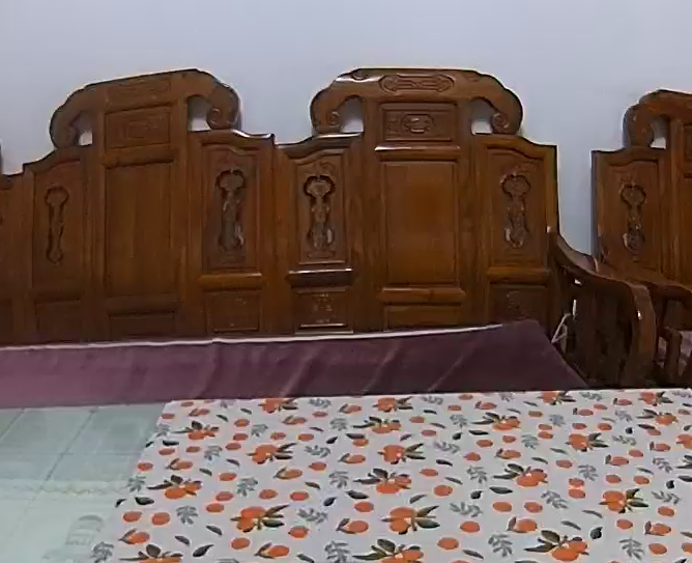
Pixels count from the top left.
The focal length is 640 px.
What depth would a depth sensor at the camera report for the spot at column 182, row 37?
About 1.56 m.
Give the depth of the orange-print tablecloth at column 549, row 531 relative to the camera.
About 0.61 m.
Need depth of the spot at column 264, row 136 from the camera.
About 1.58 m.
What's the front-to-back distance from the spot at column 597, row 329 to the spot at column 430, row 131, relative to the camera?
About 0.36 m.
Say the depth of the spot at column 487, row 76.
About 1.54 m.
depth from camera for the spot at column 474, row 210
About 1.57 m.
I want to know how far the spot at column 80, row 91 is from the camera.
About 1.57 m.
